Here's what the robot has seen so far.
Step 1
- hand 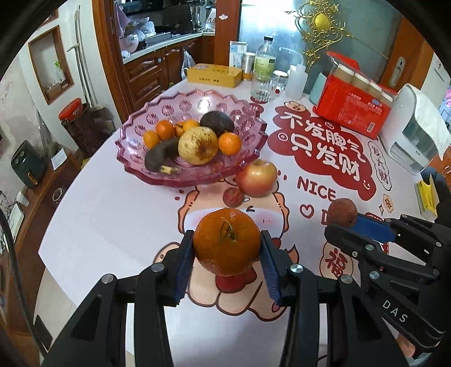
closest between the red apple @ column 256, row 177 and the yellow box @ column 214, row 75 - the red apple
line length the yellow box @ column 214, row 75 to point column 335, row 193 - 510 mm
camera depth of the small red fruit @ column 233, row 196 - 264 mm
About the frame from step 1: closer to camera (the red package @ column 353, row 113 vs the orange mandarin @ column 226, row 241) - the orange mandarin
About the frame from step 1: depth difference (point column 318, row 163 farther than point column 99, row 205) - 84 mm
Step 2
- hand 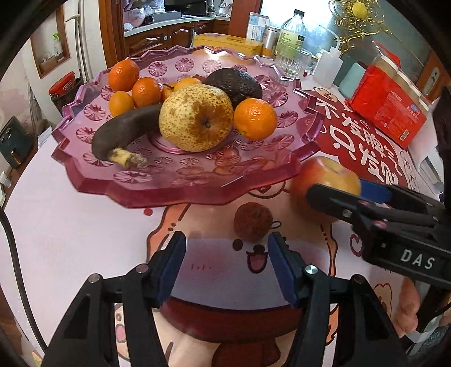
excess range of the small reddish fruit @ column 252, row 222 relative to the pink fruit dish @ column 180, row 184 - 48 mm
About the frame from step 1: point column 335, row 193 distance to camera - 310 mm
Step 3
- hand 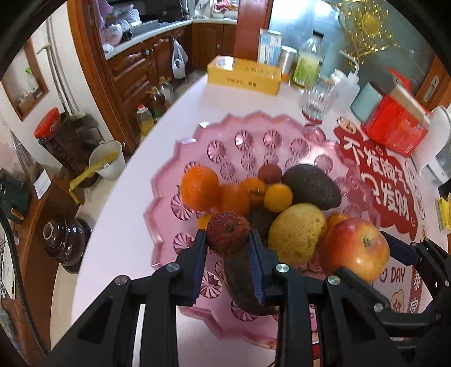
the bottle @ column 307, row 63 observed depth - 317 mm
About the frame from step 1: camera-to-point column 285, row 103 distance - 484 mm
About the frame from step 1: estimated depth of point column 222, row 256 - 95 mm
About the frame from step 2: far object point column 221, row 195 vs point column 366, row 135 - point column 366, row 135
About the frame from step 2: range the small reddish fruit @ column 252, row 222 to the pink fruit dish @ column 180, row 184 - 71 mm
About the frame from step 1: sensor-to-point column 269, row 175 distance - 254 mm
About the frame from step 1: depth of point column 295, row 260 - 238 mm
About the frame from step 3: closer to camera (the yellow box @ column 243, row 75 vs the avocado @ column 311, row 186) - the avocado
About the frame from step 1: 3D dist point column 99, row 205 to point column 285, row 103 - 576 mm
